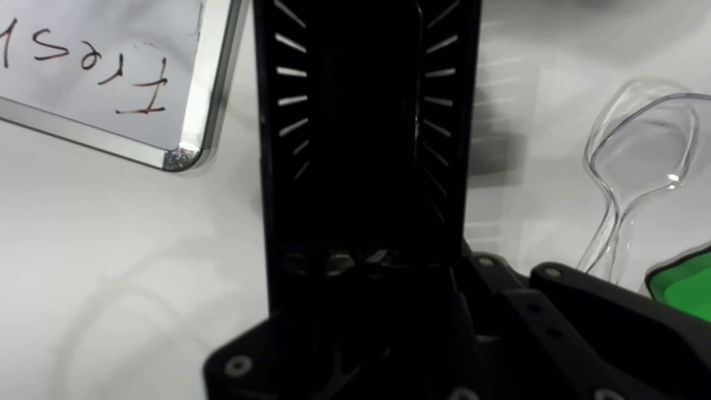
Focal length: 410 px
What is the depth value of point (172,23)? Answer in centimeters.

22.0 cm

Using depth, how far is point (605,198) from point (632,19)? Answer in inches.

3.7 in

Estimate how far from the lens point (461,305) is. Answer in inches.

3.9 in

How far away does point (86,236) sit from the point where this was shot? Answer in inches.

10.3 in

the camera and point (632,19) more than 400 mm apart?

no

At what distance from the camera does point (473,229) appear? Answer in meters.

0.244 m

